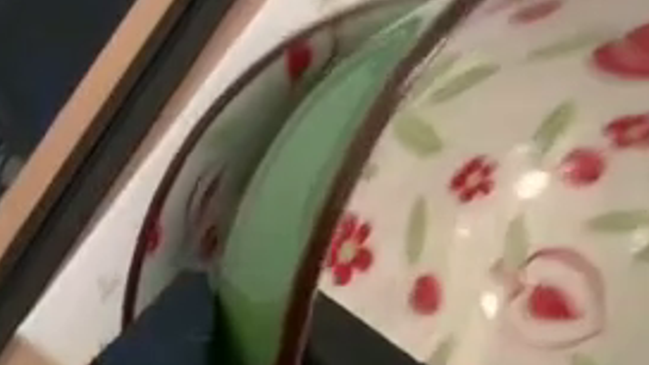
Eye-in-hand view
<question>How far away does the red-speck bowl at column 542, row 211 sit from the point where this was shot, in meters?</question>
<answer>0.153 meters</answer>
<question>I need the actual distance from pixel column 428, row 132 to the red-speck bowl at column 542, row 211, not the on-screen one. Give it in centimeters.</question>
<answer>3.1 centimeters</answer>
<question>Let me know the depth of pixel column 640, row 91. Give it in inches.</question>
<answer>5.8 inches</answer>
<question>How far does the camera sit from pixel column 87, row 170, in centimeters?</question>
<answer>32.1 centimeters</answer>
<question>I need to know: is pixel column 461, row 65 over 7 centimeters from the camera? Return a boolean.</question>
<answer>true</answer>
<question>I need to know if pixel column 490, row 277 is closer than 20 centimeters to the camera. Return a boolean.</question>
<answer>true</answer>
